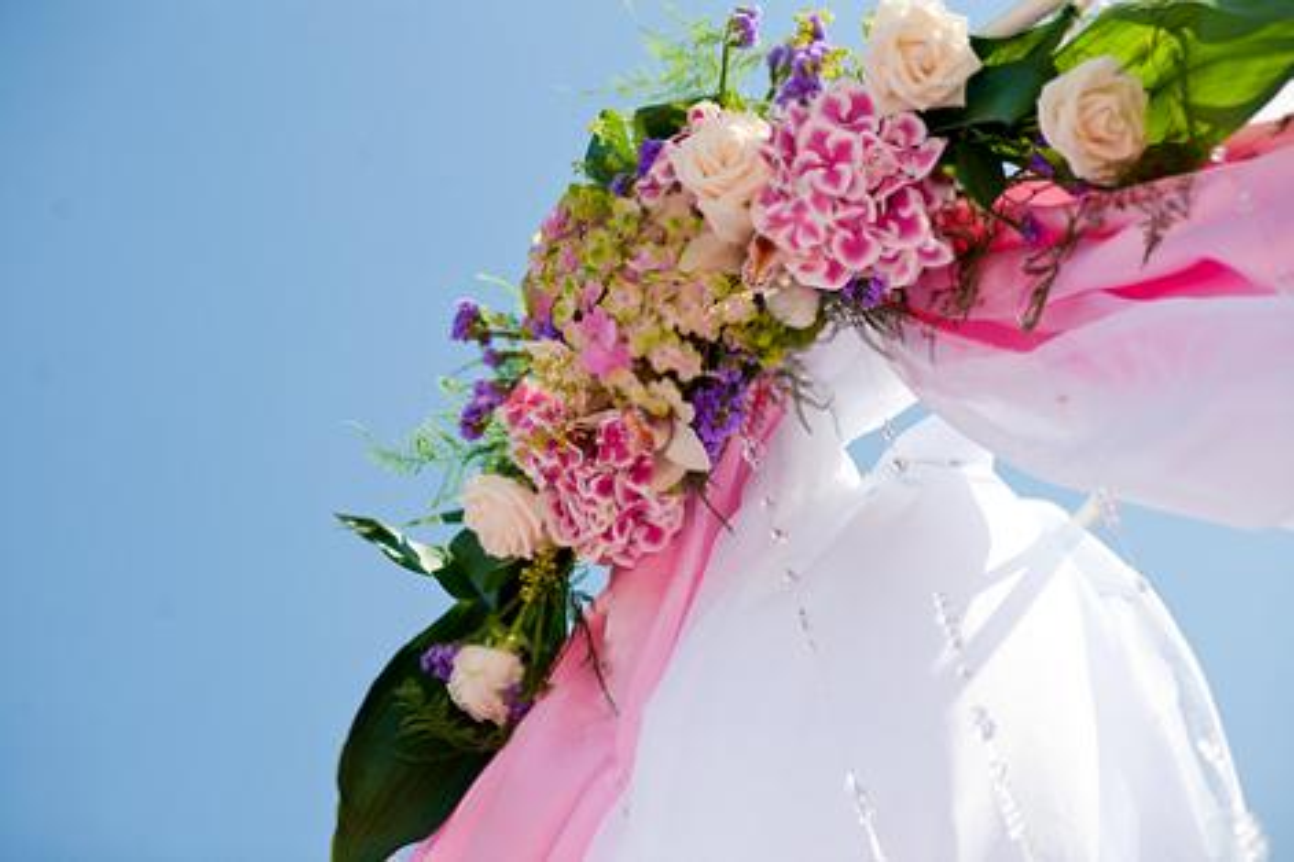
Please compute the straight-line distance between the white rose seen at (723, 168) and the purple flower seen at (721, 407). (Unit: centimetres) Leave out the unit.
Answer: 18.2
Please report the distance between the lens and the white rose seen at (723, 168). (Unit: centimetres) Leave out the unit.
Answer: 146.5
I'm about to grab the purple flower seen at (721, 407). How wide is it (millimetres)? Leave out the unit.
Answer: 35
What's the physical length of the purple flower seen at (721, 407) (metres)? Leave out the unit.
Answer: 0.062
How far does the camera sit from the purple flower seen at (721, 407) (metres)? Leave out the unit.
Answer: 1.566
